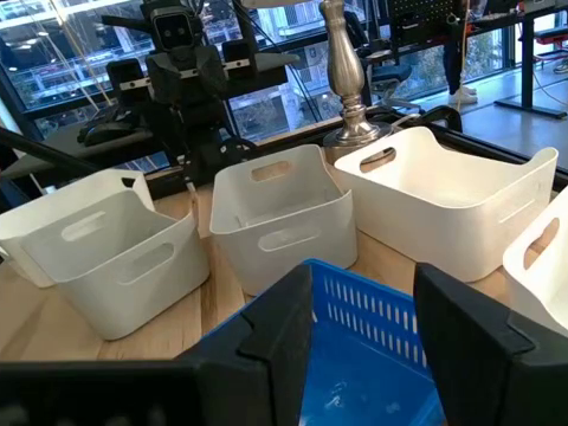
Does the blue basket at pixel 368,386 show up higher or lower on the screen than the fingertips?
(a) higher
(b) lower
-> b
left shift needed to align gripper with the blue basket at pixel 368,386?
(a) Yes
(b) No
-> b
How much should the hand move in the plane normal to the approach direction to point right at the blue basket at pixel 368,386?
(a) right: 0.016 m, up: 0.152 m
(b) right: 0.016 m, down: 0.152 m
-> b
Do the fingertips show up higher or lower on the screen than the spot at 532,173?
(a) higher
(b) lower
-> b
